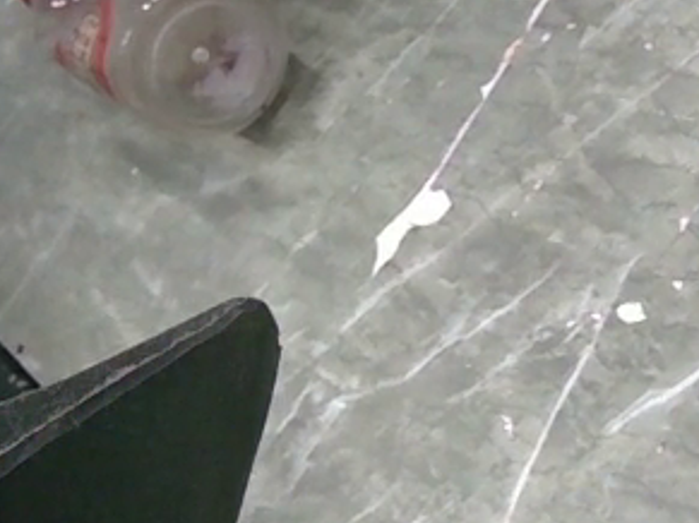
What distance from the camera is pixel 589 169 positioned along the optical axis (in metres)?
0.299

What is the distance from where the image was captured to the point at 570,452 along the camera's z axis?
0.278 metres

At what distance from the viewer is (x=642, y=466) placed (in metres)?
0.265

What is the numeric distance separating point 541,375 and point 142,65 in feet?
0.520

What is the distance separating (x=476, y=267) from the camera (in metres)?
0.313

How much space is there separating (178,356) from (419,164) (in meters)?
0.218

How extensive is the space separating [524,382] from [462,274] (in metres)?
0.041

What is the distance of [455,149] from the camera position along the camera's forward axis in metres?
0.331

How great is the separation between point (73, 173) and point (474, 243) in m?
0.190

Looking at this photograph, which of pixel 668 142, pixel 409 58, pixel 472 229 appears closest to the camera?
pixel 668 142

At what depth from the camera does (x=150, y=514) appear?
0.398ft

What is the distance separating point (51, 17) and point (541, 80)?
0.182 meters

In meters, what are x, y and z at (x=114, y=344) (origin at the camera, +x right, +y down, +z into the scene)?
(-0.078, 0.028, 0.398)

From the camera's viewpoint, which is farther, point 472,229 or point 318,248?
point 318,248

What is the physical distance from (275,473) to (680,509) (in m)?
0.132

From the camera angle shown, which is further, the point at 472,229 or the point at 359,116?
the point at 359,116

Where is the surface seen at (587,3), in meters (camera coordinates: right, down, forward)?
(0.073, -0.081, 0.316)

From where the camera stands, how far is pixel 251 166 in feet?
1.258

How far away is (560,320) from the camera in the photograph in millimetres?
291

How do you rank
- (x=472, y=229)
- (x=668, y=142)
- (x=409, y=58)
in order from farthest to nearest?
(x=409, y=58), (x=472, y=229), (x=668, y=142)

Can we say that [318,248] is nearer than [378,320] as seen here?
No

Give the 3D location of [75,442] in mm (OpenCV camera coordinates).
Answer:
(-24, 16, 106)

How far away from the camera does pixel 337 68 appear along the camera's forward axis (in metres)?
0.373
